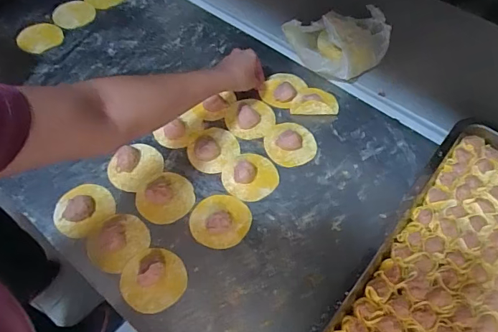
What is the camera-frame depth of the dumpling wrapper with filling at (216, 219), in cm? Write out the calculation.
Opposite edges: (188, 222), (252, 222)
Actual size across the view ~ 8.8 cm
Apparent size = 252 - 188 = 64 px
Focal length ~ 420 px
Distance from the camera = focal length * actual size / apparent size = 420 * 8.8 / 64 = 57.8 cm
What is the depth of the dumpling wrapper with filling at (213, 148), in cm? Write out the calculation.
Opposite edges: (195, 168), (231, 133)
Actual size across the view ~ 7.9 cm
Apparent size = sqrt((231 - 195)**2 + (168 - 133)**2) = 50 px
Distance from the camera = focal length * actual size / apparent size = 420 * 7.9 / 50 = 66.4 cm
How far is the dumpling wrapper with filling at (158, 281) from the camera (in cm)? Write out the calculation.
Opposite edges: (119, 281), (188, 281)
Actual size across the view ~ 8.7 cm
Apparent size = 188 - 119 = 69 px
Distance from the camera = focal length * actual size / apparent size = 420 * 8.7 / 69 = 53.0 cm
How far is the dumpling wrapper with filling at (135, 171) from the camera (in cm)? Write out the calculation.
Opposite edges: (107, 167), (163, 167)
Actual size across the view ~ 8.5 cm
Apparent size = 163 - 107 = 56 px
Distance from the camera = focal length * actual size / apparent size = 420 * 8.5 / 56 = 63.8 cm
